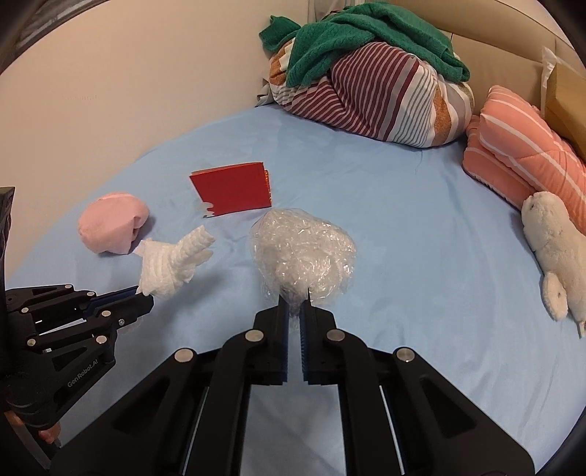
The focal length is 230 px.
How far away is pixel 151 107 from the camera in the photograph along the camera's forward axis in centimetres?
42.4

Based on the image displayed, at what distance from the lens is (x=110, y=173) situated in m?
0.43

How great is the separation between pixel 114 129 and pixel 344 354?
2.076 feet

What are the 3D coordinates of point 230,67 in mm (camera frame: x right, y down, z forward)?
(-182, -494, 508)

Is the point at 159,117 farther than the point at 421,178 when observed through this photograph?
Yes

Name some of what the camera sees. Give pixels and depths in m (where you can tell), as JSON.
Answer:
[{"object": "green towel", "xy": [322, 50], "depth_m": 0.356}, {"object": "white plush seal", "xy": [553, 241]}]

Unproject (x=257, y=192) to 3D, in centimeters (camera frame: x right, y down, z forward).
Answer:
(-4.4, -5.4, 27.7)

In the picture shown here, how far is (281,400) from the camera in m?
0.15

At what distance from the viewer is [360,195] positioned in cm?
31.9

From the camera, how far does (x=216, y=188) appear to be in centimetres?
25.7

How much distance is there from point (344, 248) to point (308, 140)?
0.38 meters

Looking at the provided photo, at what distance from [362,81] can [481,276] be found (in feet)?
1.33

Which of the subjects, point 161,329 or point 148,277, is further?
point 161,329

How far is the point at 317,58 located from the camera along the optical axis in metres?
0.39

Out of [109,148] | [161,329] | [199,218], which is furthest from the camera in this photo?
[109,148]

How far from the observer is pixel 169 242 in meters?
0.27

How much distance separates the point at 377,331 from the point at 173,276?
0.594ft

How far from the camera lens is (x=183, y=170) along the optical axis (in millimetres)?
396
